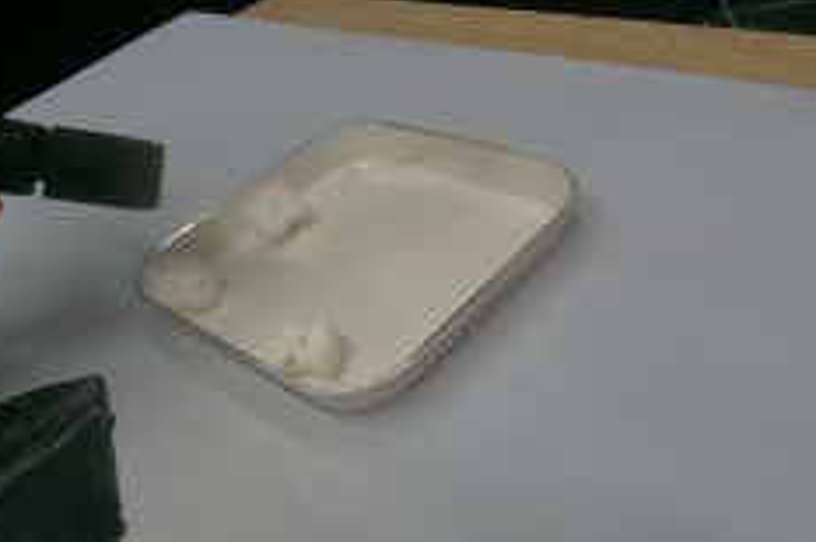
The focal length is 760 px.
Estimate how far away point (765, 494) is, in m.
0.211
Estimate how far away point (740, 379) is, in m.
0.240
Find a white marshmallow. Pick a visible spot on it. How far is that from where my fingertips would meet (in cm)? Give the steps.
Where the fingertips would meet: at (468, 421), depth ≈ 11.2 cm
White marshmallow: at (309, 340), depth ≈ 27.6 cm
Ahead = object depth - fingertip depth = 27.6 - 11.2 = 16.4 cm
Right of the fingertips ≈ -4.4 cm
Down from the fingertips ≈ -1.7 cm
Total distance = sqrt(ahead^2 + right^2 + down^2) = sqrt(16.4^2 + (-4.4)^2 + (-1.7)^2) = 17.1 cm
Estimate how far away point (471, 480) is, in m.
0.237
